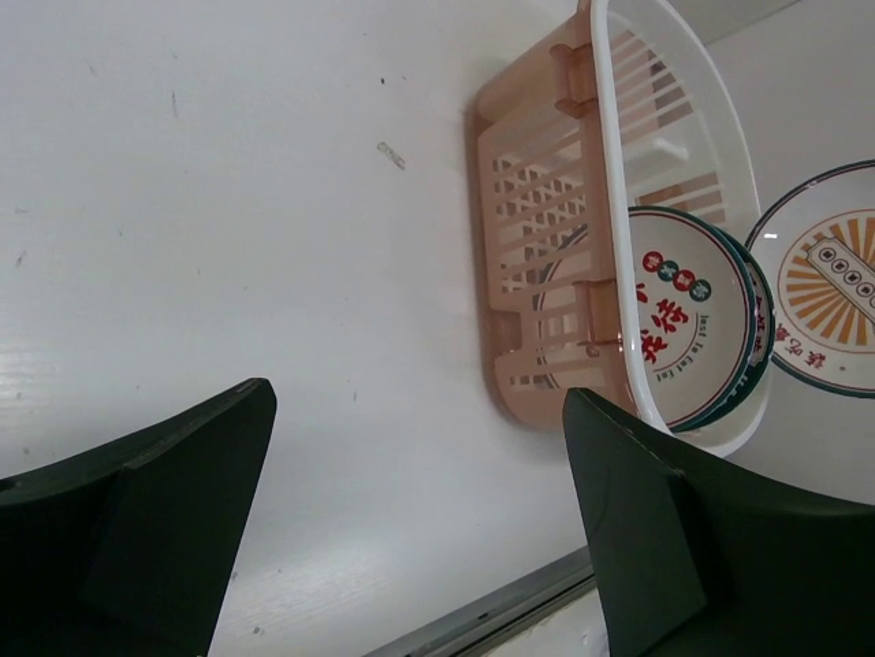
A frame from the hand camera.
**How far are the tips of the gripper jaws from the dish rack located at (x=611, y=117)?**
Close to 315 mm.

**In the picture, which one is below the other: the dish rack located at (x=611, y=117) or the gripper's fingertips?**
The gripper's fingertips appear below the dish rack located at (x=611, y=117) in the picture.

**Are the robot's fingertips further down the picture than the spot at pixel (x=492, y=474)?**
No.

